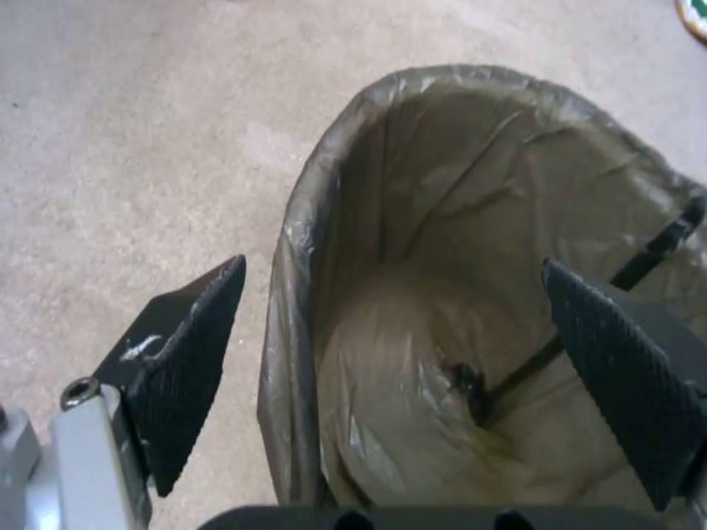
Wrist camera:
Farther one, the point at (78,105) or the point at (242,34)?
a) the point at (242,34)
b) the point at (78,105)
a
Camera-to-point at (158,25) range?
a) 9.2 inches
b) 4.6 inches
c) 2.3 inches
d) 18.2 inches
d
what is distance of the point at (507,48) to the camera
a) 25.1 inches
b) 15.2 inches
a
